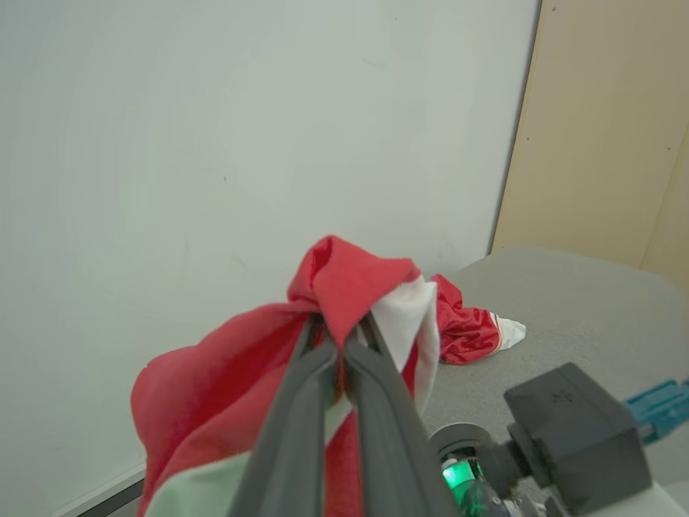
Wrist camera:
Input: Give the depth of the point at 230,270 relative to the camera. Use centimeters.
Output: 68.8 centimetres
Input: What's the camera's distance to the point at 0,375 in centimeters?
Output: 43.9 centimetres
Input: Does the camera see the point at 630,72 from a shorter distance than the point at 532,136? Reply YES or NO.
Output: YES
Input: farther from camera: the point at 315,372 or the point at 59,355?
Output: the point at 59,355
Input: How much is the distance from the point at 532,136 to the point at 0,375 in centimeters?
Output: 183.6 centimetres
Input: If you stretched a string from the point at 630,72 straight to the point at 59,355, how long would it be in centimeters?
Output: 189.1 centimetres
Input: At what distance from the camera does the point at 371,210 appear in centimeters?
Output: 98.2 centimetres
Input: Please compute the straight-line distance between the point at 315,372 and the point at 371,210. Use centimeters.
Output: 92.4 centimetres
